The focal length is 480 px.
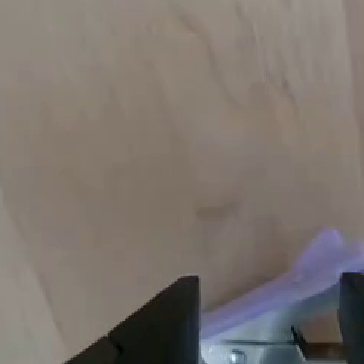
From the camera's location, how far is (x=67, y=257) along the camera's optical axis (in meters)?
0.136

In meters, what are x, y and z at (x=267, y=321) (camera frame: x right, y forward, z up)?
(0.022, 0.118, -0.035)

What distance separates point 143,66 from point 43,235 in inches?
2.08

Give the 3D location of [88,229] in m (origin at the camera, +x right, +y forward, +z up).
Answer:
(-0.025, 0.133, -0.013)

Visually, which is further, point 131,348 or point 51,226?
point 51,226

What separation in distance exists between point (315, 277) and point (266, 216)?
0.023 meters

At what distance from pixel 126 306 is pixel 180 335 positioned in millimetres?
64

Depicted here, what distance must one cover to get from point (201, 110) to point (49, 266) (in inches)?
2.37

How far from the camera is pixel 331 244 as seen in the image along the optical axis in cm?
13.0

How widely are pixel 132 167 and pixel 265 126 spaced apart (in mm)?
36

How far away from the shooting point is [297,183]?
130 millimetres

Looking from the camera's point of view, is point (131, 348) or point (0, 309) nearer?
point (131, 348)

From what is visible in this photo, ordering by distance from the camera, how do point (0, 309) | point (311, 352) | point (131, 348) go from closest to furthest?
point (131, 348)
point (311, 352)
point (0, 309)

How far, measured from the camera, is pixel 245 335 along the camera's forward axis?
0.391 feet

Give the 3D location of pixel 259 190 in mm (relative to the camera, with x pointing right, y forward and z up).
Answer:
(21, 130, -3)

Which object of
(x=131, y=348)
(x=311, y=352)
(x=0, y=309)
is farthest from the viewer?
(x=0, y=309)

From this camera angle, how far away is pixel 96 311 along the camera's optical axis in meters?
0.141

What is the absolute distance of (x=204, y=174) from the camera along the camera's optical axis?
12.9cm

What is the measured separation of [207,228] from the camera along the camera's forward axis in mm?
133

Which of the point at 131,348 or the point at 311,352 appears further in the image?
the point at 311,352

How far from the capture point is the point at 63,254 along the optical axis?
13.5 centimetres

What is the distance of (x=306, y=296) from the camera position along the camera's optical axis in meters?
0.116
